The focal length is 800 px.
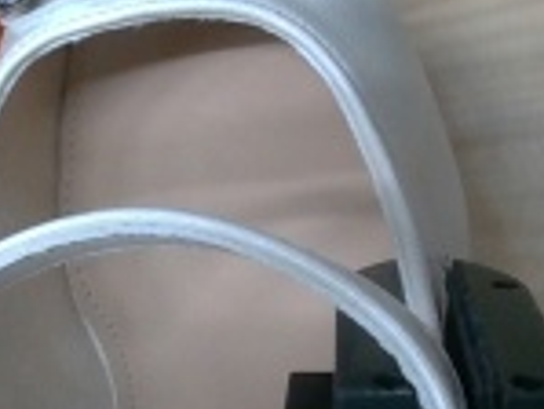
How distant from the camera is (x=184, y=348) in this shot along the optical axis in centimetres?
16.9

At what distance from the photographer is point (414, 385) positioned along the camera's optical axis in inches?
3.21

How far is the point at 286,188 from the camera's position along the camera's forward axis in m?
0.163

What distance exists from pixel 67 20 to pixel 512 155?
0.327 ft

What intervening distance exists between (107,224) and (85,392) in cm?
8.5

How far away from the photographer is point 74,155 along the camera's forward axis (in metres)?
0.170

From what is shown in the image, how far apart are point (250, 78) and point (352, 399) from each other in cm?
9.3

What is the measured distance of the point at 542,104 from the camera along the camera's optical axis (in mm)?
175

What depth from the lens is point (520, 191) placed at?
6.71 inches

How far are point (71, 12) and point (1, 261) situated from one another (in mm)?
42

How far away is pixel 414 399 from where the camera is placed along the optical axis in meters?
0.080

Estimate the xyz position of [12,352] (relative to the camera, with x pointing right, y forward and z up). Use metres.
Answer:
(-0.046, 0.146, -0.027)

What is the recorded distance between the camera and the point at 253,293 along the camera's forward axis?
0.166 m

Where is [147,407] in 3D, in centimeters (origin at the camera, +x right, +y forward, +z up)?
(-2.6, 17.0, -4.4)

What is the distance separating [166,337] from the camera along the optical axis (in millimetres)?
170

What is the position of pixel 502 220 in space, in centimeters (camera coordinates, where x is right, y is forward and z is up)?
(5.0, 17.0, -0.4)

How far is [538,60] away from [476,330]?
108 millimetres
